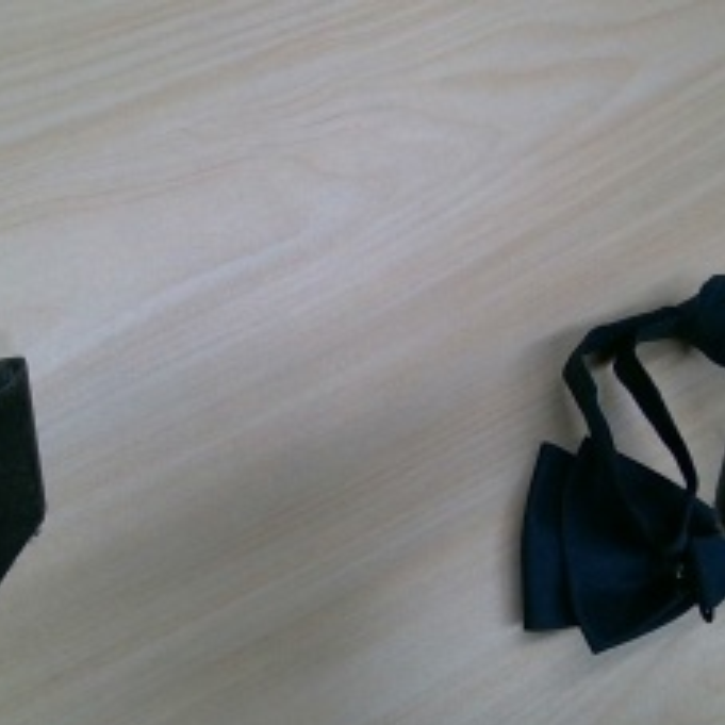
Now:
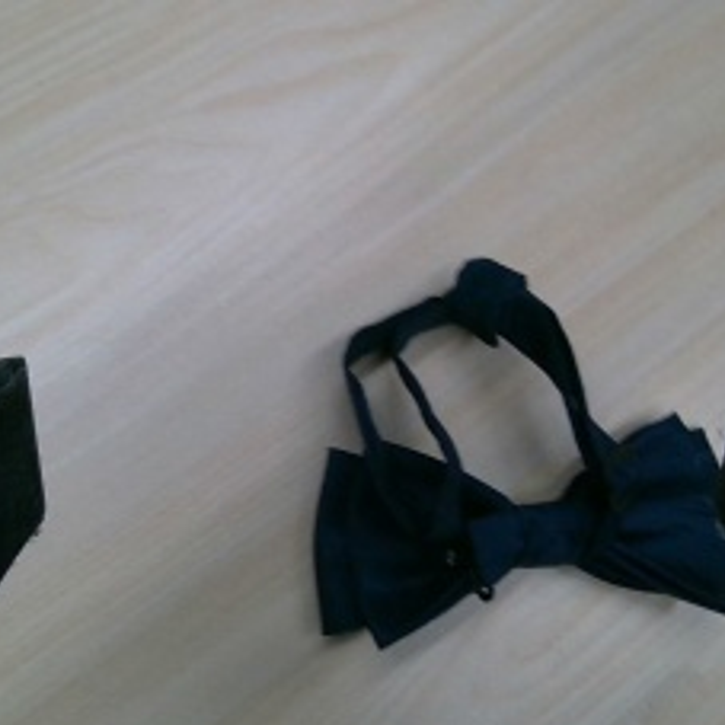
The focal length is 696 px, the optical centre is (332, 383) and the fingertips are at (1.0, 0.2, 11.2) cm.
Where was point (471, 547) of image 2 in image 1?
[695, 565]
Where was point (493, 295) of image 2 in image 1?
out of view
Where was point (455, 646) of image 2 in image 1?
[649, 662]
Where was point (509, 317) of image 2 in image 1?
out of view
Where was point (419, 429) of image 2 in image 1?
[637, 434]
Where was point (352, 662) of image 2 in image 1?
[547, 662]
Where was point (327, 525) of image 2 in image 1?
[536, 519]
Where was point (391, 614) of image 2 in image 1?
[608, 619]
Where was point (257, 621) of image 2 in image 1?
[454, 604]
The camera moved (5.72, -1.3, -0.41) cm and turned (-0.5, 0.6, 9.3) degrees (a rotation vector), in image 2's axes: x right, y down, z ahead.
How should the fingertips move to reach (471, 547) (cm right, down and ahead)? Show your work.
Match in image 1: (695, 565)
Lens distortion: small
With the camera's turn undone = (695, 565) rotated by (0.5, -0.6, -9.3) degrees = (709, 498)
Disparity in x = 709 − 471 = 238 px
Pixels from centre = 709 − 332 = 377 px
Depth = (focal length × move right − pixels from centre × move ahead) ÷ disparity = (696 × 5.72 − 377 × (-0.41)) ÷ 238 = (3981.12 − (-154.57)) ÷ 238 = 4135.69 ÷ 238 = 17.4 cm
Right of the camera = (x − centre x) × depth ÷ focal length = (471 − 332) × 17.4 ÷ 696 = 3.5 cm
Down from the camera = (y − centre y) × depth ÷ focal length = (547 − 383) × 17.4 ÷ 696 = 4.1 cm
Offset = (right, down, depth) − fingertips = (3.5, 4.1, 17.4) − (1.0, 0.2, 11.2) = (2.5, 3.9, 6.2) cm
Would closing now pinch that exact spot? no
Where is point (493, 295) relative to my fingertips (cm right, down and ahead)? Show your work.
Match in image 1: out of view, so can't triangulate
Depth ≈ 18.8 cm
Right of the camera = (x − centre x) × depth ÷ focal length = (493 − 332) × 18.8 ÷ 696 = 4.3 cm
Down from the camera = (y − centre y) × depth ÷ focal length = (295 − 383) × 18.8 ÷ 696 = -2.4 cm
Offset = (right, down, depth) − fingertips = (4.3, -2.4, 18.8) − (1.0, 0.2, 11.2) = (3.3, -2.6, 7.6) cm
Would closing now pinch that exact spot? no
